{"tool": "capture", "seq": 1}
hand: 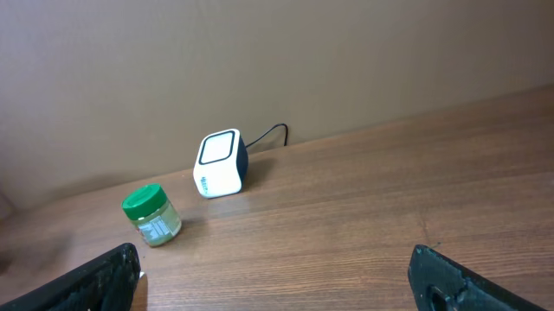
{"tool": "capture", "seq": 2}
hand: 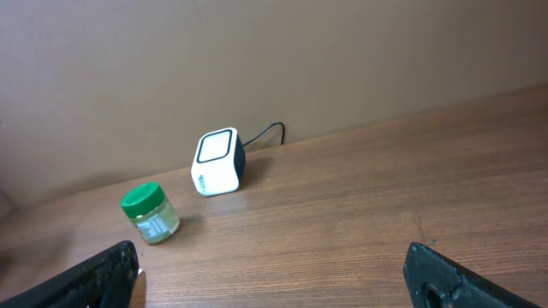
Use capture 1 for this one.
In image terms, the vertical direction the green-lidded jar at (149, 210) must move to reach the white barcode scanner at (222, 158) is up.
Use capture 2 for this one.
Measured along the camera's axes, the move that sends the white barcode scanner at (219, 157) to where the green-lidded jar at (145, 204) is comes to 95 mm left, 71 mm down and 98 mm back.
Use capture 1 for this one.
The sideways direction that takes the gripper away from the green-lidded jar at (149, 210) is right.
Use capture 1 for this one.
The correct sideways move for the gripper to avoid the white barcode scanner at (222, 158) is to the right.
